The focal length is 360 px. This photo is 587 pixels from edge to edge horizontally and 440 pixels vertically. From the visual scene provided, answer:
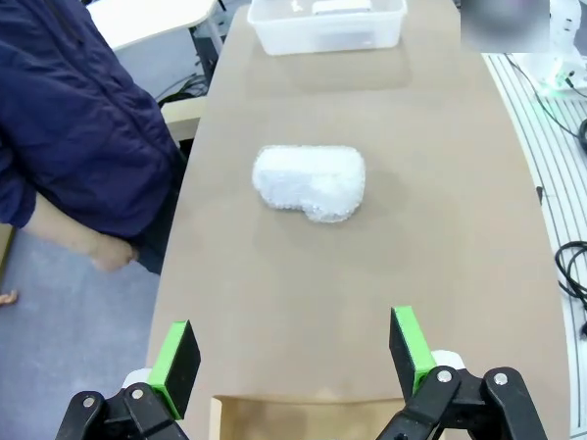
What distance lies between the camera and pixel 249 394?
421 mm

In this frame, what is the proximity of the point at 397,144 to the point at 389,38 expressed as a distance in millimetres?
270

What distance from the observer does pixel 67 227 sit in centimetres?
57.8

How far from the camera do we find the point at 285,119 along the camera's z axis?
2.075 feet

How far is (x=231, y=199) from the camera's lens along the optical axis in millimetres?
567

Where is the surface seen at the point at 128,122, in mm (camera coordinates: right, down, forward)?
(-320, -192, 626)

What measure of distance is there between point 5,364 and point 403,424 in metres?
2.449

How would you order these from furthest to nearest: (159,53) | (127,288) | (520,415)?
(159,53)
(127,288)
(520,415)

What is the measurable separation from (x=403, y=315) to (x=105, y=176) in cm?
63.9

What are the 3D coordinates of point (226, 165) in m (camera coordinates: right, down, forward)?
(-0.115, -0.095, 0.603)

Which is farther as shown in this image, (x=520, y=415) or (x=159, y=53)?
(x=159, y=53)

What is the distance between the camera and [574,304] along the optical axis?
1.630 feet

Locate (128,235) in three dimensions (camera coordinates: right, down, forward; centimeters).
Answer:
(-36.4, 3.4, 73.1)

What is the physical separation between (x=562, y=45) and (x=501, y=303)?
70.6 centimetres

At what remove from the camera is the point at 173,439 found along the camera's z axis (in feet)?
0.251

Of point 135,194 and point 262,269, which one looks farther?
point 135,194

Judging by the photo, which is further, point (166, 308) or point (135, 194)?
point (135, 194)

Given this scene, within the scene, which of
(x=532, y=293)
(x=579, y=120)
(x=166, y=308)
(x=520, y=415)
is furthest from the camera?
(x=579, y=120)

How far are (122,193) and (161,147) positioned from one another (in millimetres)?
142

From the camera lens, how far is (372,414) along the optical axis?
0.385m

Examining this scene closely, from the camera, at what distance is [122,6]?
1131 millimetres

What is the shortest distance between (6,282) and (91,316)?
37.22 inches

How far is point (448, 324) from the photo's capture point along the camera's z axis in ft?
1.379
